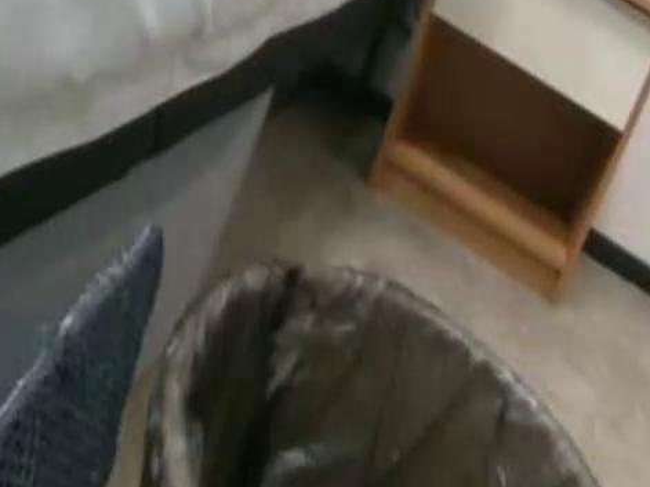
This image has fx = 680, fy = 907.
Q1. How far is the point at (28, 262) to the trash can at pixel (392, 484) (centimetres)? Round it. Digits only.
A1. 27

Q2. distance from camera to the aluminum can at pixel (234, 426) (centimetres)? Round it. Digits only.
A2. No aluminum can in this image

